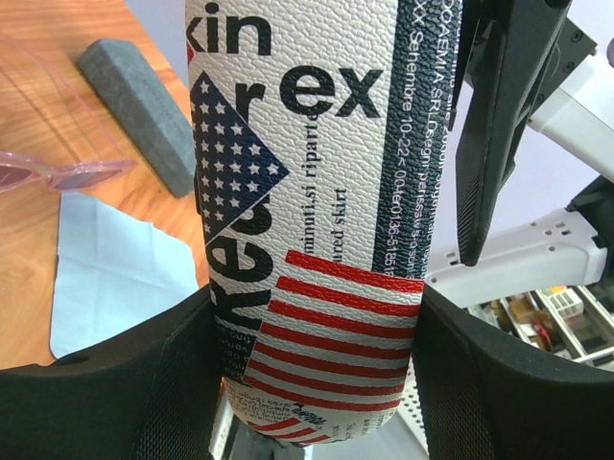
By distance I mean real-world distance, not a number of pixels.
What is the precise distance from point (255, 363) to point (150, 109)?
0.352 meters

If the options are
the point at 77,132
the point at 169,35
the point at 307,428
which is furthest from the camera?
the point at 169,35

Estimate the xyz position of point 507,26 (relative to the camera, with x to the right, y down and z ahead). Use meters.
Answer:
(0.059, -0.060, 0.119)

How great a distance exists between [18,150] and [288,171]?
10.96 inches

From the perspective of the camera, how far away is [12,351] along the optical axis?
225 millimetres

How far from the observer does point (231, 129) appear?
9.5 centimetres

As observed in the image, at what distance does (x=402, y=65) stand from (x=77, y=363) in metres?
0.084

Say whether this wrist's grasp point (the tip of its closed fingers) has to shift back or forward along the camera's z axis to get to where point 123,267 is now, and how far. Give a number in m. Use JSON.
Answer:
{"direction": "forward", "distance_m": 0.175}

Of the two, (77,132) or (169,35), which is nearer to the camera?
(77,132)

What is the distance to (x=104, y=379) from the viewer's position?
0.207 feet

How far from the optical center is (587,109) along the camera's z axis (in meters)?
0.263

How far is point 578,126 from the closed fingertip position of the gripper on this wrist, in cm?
23.4

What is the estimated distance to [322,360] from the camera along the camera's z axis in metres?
0.116

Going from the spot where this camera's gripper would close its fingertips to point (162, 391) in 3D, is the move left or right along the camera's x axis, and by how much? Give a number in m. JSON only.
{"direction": "left", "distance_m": 0.033}

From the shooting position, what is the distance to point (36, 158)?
0.988 ft

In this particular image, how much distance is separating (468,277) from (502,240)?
0.049 m

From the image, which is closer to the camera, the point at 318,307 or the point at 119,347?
the point at 119,347

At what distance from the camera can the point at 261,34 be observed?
0.086m

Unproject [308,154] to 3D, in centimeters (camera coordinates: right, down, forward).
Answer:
(0.0, -1.7, 9.5)

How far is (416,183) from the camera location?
9.6cm

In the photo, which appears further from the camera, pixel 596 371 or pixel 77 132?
pixel 77 132

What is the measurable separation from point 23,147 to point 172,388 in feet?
0.932

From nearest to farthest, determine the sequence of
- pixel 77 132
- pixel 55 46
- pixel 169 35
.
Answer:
1. pixel 77 132
2. pixel 55 46
3. pixel 169 35

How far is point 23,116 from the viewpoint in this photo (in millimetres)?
309

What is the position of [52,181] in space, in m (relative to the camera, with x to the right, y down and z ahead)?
(-0.167, -0.032, 0.275)

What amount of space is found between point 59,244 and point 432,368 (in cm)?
26.6

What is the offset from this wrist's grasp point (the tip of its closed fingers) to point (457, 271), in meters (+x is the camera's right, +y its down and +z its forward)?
(0.135, 0.019, 0.229)
